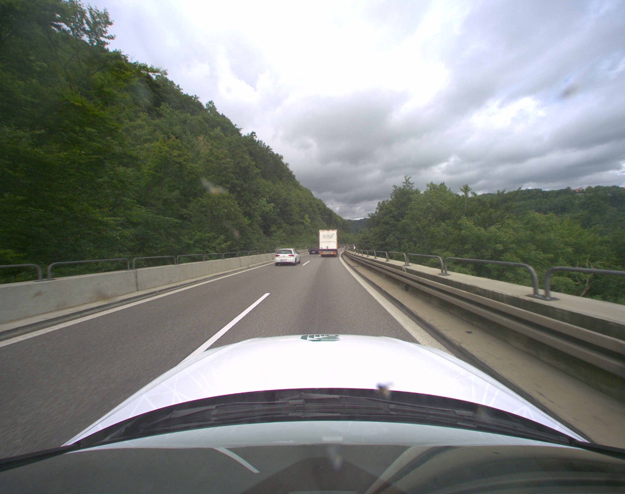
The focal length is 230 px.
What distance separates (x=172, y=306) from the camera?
242 inches

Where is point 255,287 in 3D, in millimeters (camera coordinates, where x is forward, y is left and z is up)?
(8961, 2350, -1581)

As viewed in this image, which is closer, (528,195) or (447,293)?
(447,293)

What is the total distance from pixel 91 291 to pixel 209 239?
1337 cm

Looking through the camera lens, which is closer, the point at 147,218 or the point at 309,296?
the point at 309,296

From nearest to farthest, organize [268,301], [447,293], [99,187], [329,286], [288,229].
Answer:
1. [447,293]
2. [268,301]
3. [329,286]
4. [99,187]
5. [288,229]

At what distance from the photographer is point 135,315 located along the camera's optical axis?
5452 mm

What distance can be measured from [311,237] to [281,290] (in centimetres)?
7089

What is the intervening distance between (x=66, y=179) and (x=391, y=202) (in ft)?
198

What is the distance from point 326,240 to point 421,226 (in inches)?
488

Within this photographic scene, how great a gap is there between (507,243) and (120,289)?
19.8 metres

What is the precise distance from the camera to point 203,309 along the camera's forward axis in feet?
19.3

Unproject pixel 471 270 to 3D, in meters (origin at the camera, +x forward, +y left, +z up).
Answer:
(17.41, -11.52, -1.84)

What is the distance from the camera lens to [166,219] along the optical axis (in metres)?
16.7

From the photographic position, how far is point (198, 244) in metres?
18.5

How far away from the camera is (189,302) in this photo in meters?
6.69

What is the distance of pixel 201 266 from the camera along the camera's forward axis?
1197cm

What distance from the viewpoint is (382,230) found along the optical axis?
2114 inches

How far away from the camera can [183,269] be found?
10.5m

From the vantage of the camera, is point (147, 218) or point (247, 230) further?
point (247, 230)

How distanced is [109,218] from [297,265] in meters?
11.9

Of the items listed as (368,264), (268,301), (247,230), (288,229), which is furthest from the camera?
(288,229)

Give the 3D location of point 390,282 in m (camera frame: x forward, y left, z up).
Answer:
(8.59, -2.71, -1.33)
